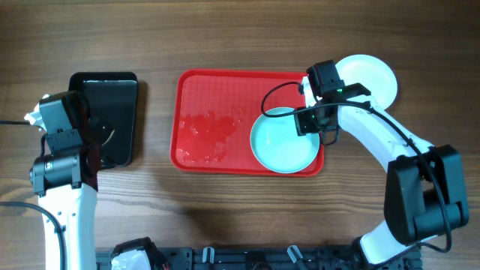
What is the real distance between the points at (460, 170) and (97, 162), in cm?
51.4
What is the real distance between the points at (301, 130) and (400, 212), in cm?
36.4
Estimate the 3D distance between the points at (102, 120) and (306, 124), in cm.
44.4
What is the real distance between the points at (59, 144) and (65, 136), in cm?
1.6
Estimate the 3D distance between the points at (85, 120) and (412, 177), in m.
0.492
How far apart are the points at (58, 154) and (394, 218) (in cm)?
48.3
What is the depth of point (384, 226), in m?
0.570
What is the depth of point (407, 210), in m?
0.449
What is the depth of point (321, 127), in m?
0.776
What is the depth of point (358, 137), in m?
0.585
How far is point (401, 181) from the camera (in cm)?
44.3
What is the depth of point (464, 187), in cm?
45.4
